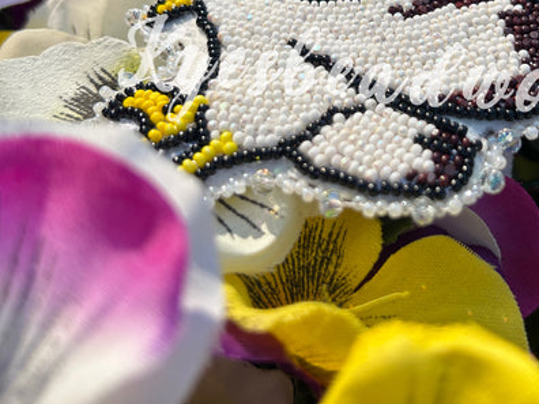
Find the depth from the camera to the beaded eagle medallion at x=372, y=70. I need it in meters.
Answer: ~0.230 meters
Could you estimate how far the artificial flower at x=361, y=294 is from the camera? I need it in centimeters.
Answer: ~22.3 centimeters
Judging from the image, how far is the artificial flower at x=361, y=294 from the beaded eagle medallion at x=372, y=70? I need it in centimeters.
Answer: ~3.7 centimeters
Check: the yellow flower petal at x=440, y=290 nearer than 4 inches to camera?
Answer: No
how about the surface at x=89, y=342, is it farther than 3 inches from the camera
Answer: Yes
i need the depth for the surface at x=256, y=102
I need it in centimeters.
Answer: ~22.7 centimeters
